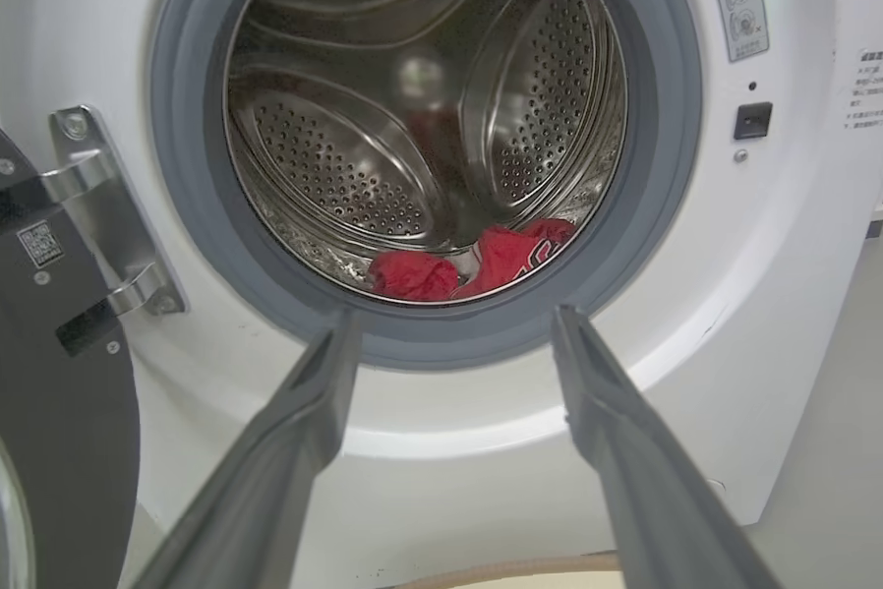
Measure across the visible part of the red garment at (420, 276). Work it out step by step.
Real span ≈ 10.3 cm
Edges: (368, 272), (458, 279)
Span in the image = √((458 − 368)² + (279 − 272)²) = 90 px
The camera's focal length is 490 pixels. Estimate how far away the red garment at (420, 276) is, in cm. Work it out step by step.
Depth = focal length × real span / span in the image = 490 × 10.3 / 90 = 56.1 cm
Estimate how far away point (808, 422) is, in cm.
67.9
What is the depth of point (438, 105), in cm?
66.6
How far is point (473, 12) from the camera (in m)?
0.61
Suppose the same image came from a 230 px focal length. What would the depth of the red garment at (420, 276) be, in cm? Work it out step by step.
Depth = focal length × real span / span in the image = 230 × 10.3 / 90 = 26.3 cm
